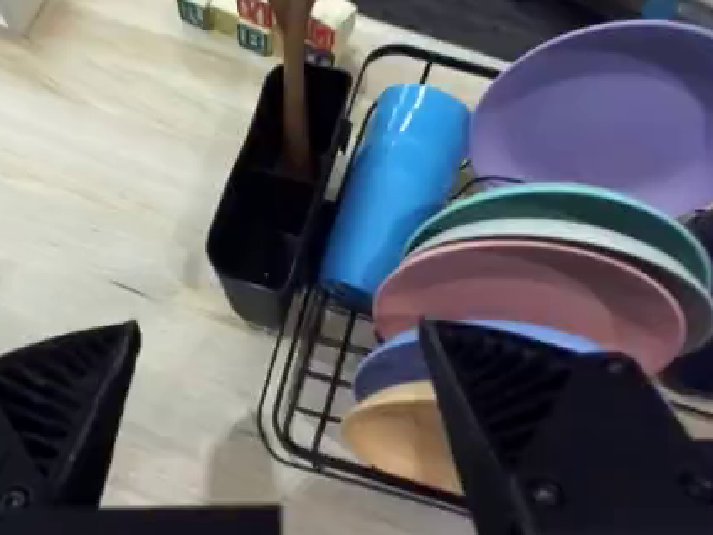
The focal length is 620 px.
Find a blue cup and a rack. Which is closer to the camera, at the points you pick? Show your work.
Blue cup: pixel (416, 142), depth ≈ 41.4 cm
Rack: pixel (325, 339), depth ≈ 46.3 cm
Compare the depths: 41.4 < 46.3
Answer: blue cup
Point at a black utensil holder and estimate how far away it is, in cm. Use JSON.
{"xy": [273, 212], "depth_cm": 44.2}
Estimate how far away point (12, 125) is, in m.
0.52
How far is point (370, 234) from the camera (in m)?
0.41
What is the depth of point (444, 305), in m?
0.41
